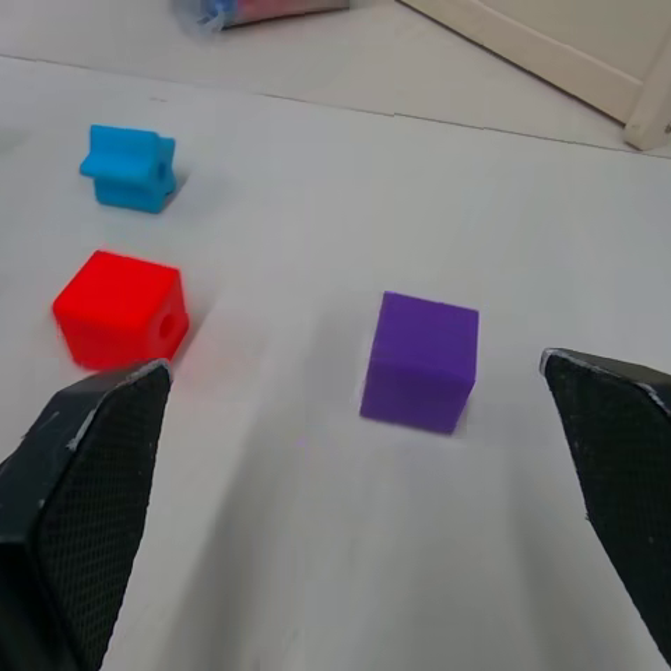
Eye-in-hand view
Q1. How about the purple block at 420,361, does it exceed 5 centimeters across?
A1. No.

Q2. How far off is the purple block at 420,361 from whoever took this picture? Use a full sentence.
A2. Relative to the camera, the purple block at 420,361 sits at a depth of 14.6 centimeters.

